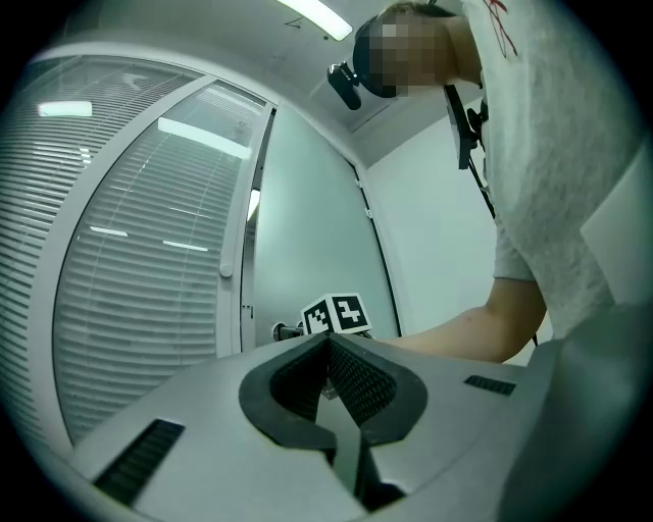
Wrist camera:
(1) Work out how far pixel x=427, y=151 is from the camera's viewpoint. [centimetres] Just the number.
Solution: 102.7
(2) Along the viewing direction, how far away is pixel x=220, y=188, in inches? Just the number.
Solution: 15.5
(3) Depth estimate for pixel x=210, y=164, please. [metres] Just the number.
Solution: 0.385
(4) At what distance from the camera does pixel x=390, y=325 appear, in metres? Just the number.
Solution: 0.786
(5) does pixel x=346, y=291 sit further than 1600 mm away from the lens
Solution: No.
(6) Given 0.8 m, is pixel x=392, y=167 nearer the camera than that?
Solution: No.
